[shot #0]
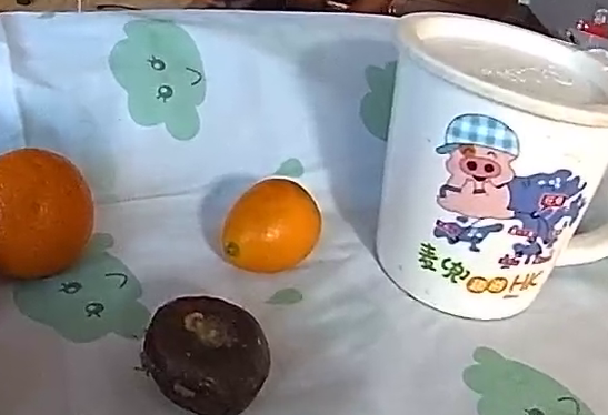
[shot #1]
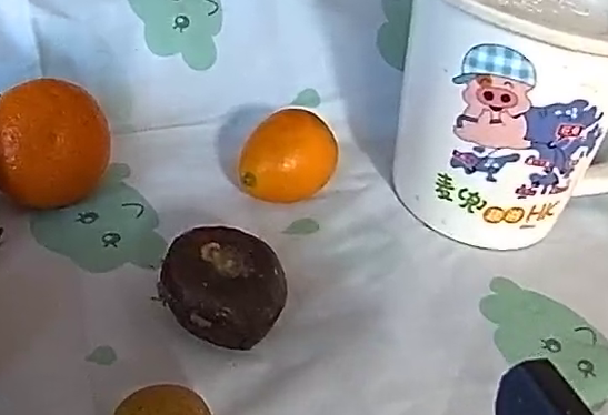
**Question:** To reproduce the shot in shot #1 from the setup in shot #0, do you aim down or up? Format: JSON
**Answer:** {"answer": "down"}

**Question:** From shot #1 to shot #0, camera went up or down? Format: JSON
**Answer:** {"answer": "up"}

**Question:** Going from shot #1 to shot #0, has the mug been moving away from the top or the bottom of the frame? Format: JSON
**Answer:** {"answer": "the top"}

